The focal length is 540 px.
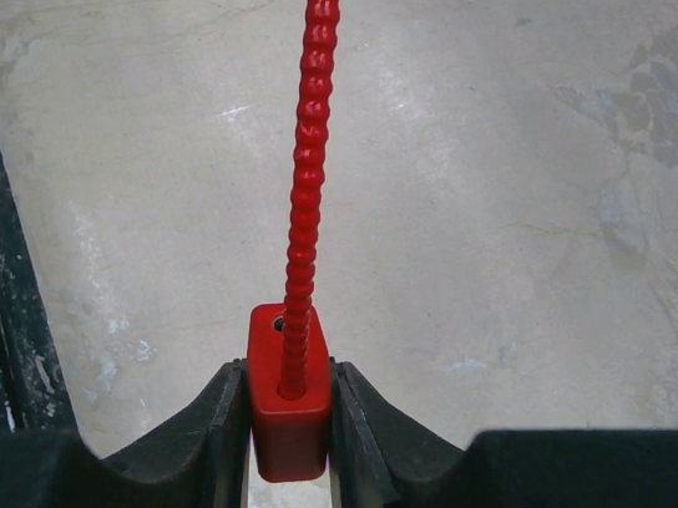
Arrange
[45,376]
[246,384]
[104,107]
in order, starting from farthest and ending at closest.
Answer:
[104,107]
[45,376]
[246,384]

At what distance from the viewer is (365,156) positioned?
35.8cm

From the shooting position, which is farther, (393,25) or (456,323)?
(393,25)

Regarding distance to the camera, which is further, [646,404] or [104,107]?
[104,107]

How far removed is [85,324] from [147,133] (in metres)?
0.134

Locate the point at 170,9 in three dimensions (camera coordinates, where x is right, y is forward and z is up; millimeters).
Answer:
(-123, 380, 178)

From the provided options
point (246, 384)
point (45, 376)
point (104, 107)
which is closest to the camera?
point (246, 384)

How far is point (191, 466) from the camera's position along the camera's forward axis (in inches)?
2.76

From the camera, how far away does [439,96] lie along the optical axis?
0.367 m

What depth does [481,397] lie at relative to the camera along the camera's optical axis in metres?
0.327

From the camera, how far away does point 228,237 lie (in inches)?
13.60

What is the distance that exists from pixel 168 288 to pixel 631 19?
1.185 feet

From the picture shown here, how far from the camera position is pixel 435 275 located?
34.2cm

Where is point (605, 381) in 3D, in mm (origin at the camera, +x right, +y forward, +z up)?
(156, 330, -75)

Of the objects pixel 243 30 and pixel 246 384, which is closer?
pixel 246 384

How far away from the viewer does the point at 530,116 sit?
36.5 cm

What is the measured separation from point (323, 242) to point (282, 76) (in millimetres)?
121

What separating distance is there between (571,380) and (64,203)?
34.0 cm

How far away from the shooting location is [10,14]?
14.92 inches

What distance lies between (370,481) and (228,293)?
10.91 inches

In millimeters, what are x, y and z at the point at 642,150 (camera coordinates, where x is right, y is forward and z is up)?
(195, 361, 67)

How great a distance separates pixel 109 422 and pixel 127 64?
0.800ft

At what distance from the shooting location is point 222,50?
0.374 metres
